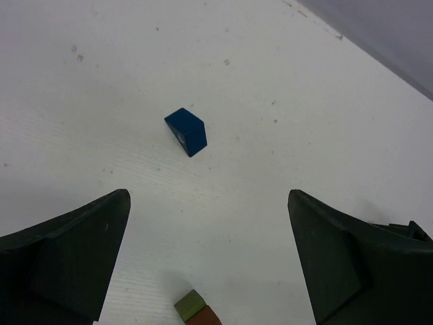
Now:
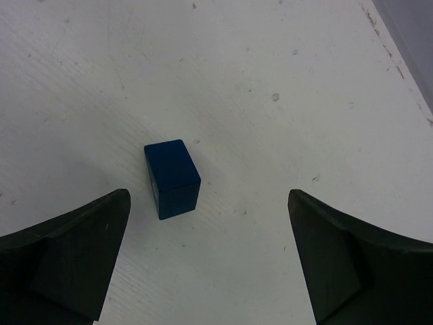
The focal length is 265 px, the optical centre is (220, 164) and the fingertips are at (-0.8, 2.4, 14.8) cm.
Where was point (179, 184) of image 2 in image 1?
[193, 128]
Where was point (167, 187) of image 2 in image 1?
[188, 132]
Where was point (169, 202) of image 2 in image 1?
[192, 141]
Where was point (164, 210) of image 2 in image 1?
[190, 147]
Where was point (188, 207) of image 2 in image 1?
[203, 144]
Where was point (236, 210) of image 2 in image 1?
[232, 138]
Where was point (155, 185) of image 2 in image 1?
[180, 135]
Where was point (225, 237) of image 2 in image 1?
[232, 156]
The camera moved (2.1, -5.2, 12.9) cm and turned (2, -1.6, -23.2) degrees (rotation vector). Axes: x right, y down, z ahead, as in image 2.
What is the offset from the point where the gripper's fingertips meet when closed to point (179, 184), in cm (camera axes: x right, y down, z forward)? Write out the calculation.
Same point in image 1: (193, 128)
Lens distortion: small
Without the rotation = (193, 128) rotated by (-2, 1.6, 23.2) degrees = (215, 131)
Shift in y = 131 - 184 = -53 px
Pixels from centre = 131 - 164 = -33 px
Depth = (focal length * move down - pixels from centre * move ahead) / shift = (265 * (-5.2) - (-33) * 12.9) / (-53) = (-1378 - (-425.7)) / (-53) = -952.3 / (-53) = 18.0 cm
Right of the camera = (x - centre x) * depth / focal length = (179 - 220) * 18.0 / 265 = -2.8 cm
Down from the camera = (y - centre y) * depth / focal length = (184 - 164) * 18.0 / 265 = 1.4 cm
From the fingertips = (right, down, depth) - fingertips = (-2.8, 1.4, 18.0) - (-0.8, 2.4, 14.8) = (-2.0, -1.0, 3.2) cm
Between the fingers? no
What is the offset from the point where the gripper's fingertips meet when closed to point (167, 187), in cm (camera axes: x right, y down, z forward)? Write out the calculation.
Same point in image 1: (188, 132)
Lens distortion: small
Without the rotation = (188, 132) rotated by (-2, 1.6, 23.2) degrees = (209, 133)
Shift in y = 133 - 187 = -54 px
Pixels from centre = 133 - 164 = -31 px
Depth = (focal length * move down - pixels from centre * move ahead) / shift = (265 * (-5.2) - (-31) * 12.9) / (-54) = (-1378 - (-399.9)) / (-54) = -978.1 / (-54) = 18.1 cm
Right of the camera = (x - centre x) * depth / focal length = (167 - 220) * 18.1 / 265 = -3.6 cm
Down from the camera = (y - centre y) * depth / focal length = (187 - 164) * 18.1 / 265 = 1.6 cm
From the fingertips = (right, down, depth) - fingertips = (-3.6, 1.6, 18.1) - (-0.8, 2.4, 14.8) = (-2.8, -0.8, 3.3) cm
Between the fingers? no
